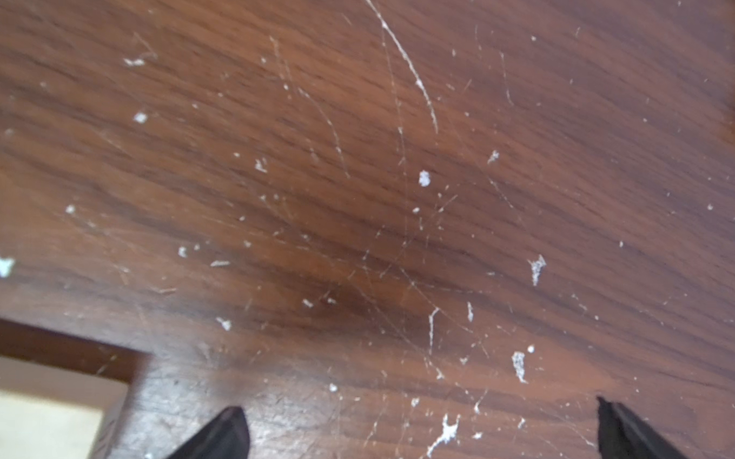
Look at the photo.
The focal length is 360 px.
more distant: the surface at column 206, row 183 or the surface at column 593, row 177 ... surface at column 593, row 177
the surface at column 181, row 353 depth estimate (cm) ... 11.7
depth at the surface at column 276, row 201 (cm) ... 11.6
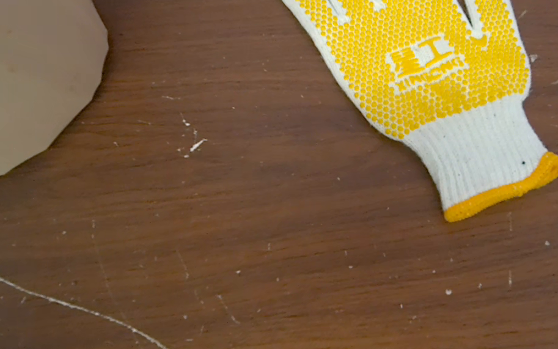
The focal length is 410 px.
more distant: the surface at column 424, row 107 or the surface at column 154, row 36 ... surface at column 154, row 36
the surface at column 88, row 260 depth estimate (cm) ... 23.9
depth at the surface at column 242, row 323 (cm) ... 21.8
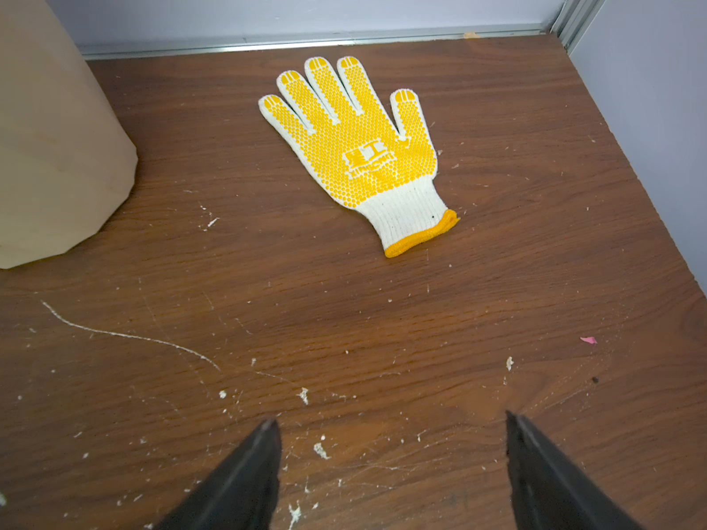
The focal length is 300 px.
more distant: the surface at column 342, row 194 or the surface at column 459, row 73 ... surface at column 459, row 73
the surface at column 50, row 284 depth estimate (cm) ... 25.0
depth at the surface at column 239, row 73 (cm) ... 33.1
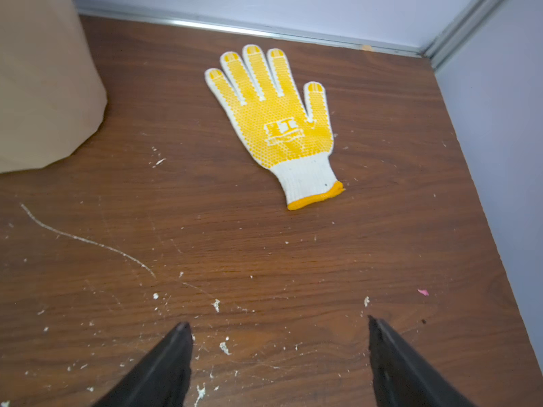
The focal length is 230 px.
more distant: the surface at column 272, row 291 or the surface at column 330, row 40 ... surface at column 330, row 40
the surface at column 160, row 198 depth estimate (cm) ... 24.3
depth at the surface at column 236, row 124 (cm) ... 28.3
